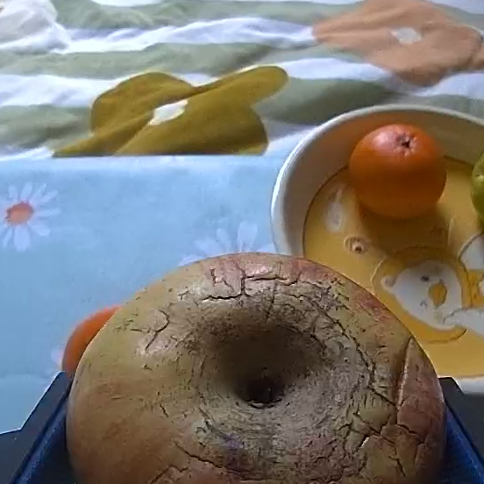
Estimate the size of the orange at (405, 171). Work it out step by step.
Physical size ≈ 5.7 cm
Opposite edges: (348, 171), (445, 171)
Size in the image = 445 − 348 = 97 px
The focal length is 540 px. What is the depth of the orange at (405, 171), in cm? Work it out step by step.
Distance = focal length × physical size ÷ size in the image = 540 × 5.7 ÷ 97 = 31.7 cm
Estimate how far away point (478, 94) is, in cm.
71.4
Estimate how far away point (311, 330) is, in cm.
9.2
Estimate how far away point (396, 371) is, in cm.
8.9
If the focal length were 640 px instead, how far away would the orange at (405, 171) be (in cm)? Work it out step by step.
Distance = focal length × physical size ÷ size in the image = 640 × 5.7 ÷ 97 = 37.6 cm
